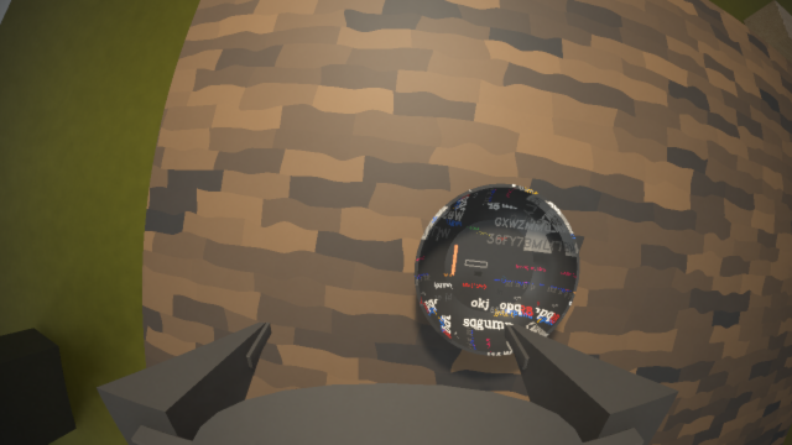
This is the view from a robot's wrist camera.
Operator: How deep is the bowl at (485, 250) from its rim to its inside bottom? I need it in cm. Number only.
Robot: 2.5
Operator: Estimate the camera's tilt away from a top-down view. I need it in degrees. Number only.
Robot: 3
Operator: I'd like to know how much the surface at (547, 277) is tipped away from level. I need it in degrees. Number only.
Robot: 44
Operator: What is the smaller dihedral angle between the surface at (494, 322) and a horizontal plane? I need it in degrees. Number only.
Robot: 40
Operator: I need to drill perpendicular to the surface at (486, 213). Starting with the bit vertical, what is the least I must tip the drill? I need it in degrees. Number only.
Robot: 38
